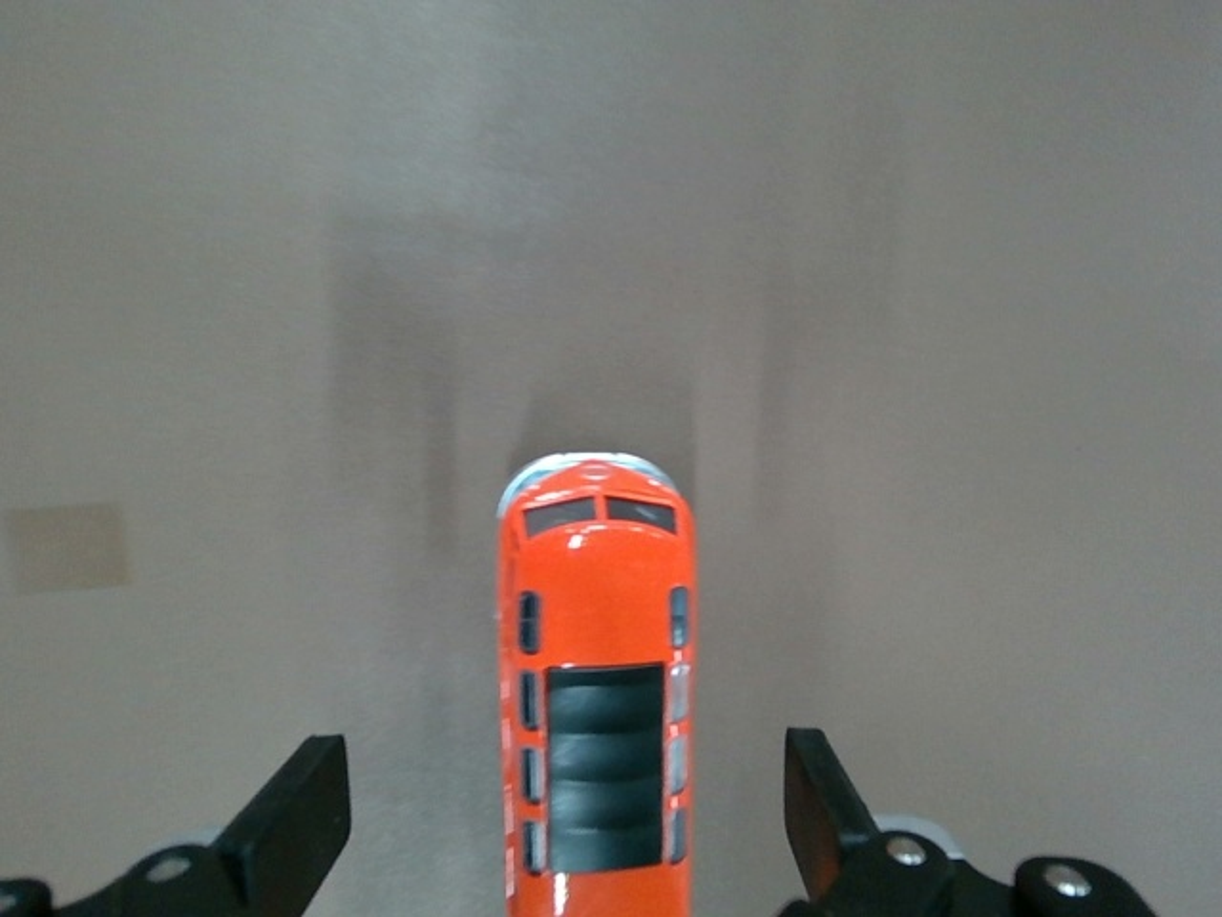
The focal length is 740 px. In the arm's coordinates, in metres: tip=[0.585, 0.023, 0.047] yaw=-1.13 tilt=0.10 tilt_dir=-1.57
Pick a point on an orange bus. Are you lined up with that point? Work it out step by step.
Orange bus: pixel (598, 669)
Spot straight below the gripper: (570, 739)
Offset right in the picture ≈ 0.007 m
Offset up in the picture ≈ 0.017 m
Picture right, in the arm's axes = (cos(yaw), sin(yaw)) = (cos(-1.13), sin(-1.13)) = (0.427, -0.904)
Picture up, in the arm's axes = (-sin(yaw), cos(yaw)) = (0.904, 0.427)
Move = offset right × picture right + offset up × picture up = 0.007 × (0.427, -0.904) + 0.017 × (0.904, 0.427) = (0.018, 0.001) m
Goal = tip + move = (0.585, 0.023) + (0.018, 0.001) = (0.603, 0.024) m
Length of the move = √(0.018² + 0.001²) = 0.018 m
Lined up (within 0.02 m)? 0.018 < 0.02, so yes
